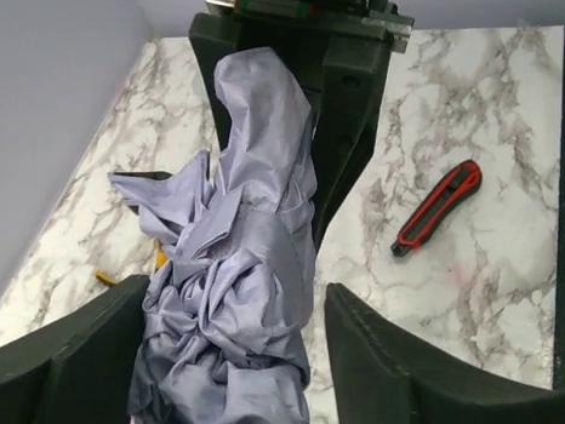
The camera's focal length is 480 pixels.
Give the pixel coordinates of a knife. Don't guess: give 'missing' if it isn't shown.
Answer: (x=435, y=207)
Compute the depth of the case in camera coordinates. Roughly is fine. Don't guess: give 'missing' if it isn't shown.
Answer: missing
